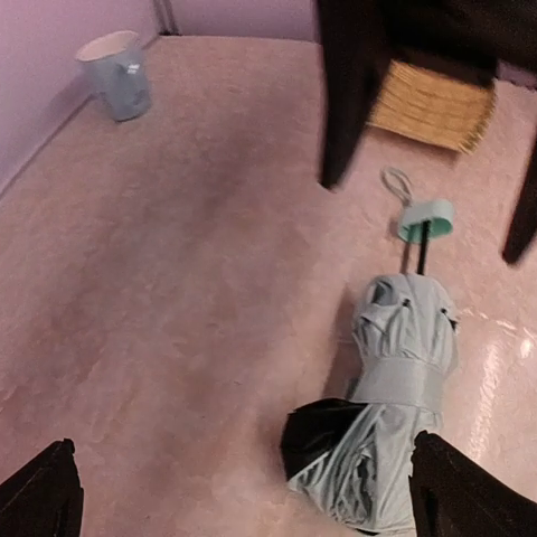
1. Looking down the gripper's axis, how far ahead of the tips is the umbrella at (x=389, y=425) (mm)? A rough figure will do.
Along the tool axis, the umbrella at (x=389, y=425) sits beyond the tool tip by 81 mm.
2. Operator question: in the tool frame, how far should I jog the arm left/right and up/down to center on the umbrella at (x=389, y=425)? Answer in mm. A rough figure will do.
The alignment correction needed for the umbrella at (x=389, y=425) in the gripper's frame is 86 mm to the right and 83 mm down.
